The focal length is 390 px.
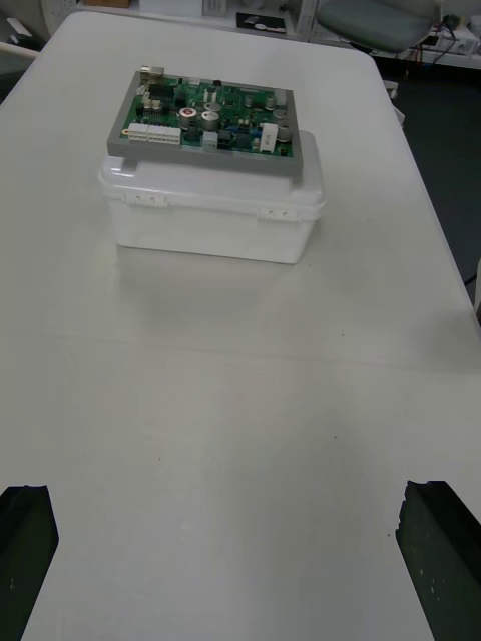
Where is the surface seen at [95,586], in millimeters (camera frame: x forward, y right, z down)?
(291, -106, 201)

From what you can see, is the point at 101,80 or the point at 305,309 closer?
the point at 305,309

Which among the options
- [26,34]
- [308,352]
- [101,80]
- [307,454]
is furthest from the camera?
[26,34]

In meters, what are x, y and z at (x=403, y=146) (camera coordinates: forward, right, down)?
(0.743, 0.316, -0.329)

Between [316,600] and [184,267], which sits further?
[184,267]

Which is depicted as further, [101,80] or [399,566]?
[101,80]

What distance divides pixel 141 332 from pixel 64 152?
0.356m

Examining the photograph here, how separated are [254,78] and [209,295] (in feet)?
1.988

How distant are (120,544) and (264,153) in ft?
1.236

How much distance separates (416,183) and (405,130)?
1973mm

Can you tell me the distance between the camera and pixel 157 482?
0.340 metres

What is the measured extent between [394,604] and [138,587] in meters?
0.201

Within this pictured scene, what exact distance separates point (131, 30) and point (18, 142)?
0.508m

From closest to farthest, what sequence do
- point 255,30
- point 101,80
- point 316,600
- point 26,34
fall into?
point 316,600, point 101,80, point 26,34, point 255,30

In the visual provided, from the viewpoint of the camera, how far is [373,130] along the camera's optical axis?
2.507ft

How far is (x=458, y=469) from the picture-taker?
0.381 m

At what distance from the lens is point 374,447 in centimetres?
38.4

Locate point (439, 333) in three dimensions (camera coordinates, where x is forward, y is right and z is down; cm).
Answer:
(48.1, 24.9, 1.7)

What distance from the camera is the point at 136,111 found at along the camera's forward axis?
41.9cm

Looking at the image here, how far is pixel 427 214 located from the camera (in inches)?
24.51

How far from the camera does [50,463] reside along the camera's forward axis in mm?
338

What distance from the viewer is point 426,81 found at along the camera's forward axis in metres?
2.758

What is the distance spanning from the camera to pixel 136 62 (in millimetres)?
803
